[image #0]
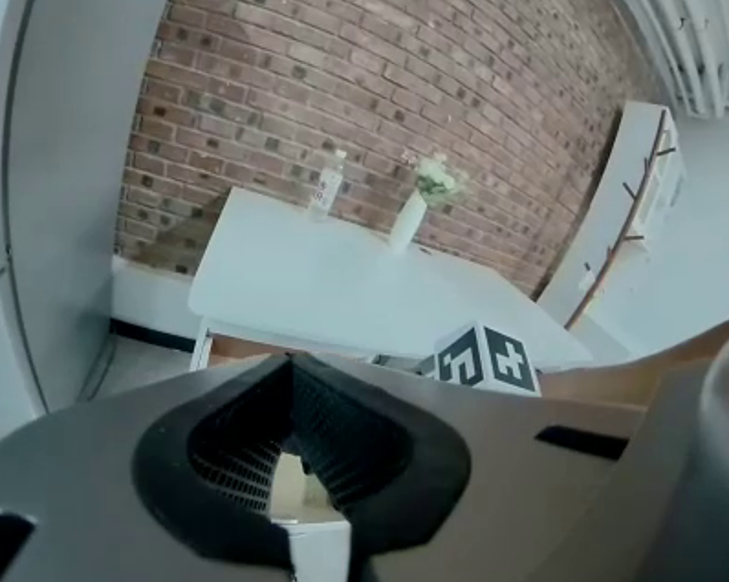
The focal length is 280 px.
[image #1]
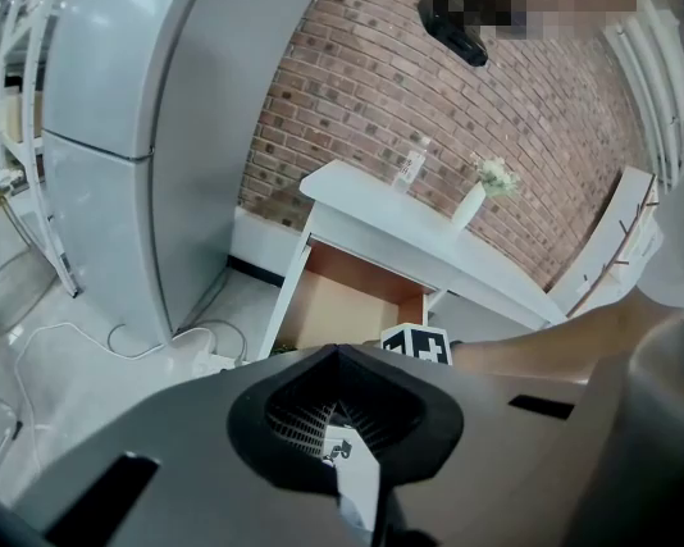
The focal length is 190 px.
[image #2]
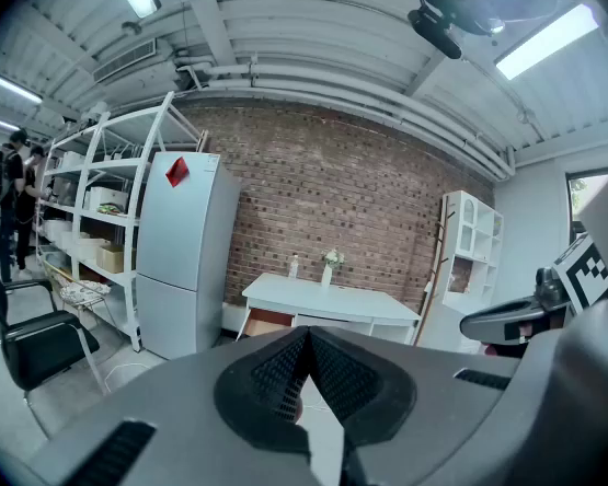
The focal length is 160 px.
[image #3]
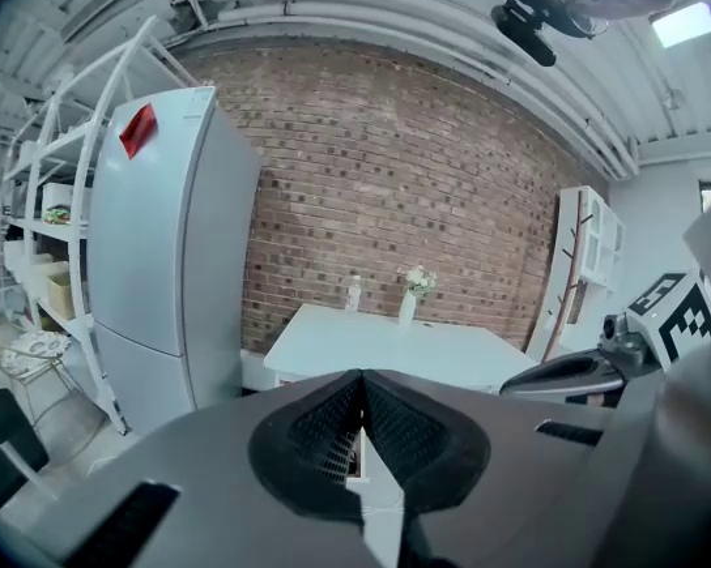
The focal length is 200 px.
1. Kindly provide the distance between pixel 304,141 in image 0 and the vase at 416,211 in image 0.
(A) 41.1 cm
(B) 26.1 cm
A
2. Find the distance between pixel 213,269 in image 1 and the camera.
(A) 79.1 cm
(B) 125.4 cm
A
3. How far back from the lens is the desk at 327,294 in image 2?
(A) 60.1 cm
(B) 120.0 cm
B
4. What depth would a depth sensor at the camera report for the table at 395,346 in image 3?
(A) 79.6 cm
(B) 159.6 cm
A
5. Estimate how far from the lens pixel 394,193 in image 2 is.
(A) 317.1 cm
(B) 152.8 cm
B
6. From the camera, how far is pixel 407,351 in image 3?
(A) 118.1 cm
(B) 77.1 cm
B
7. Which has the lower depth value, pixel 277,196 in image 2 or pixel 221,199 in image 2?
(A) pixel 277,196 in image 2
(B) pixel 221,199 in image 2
B
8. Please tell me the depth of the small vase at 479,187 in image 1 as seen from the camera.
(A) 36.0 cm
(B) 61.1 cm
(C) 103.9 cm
B
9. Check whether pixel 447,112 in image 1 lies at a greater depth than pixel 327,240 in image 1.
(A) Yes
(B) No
A
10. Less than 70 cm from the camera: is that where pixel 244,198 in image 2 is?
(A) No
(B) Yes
A
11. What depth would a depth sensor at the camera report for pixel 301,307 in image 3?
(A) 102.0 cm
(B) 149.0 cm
A
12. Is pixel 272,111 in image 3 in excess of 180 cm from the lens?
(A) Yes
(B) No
B
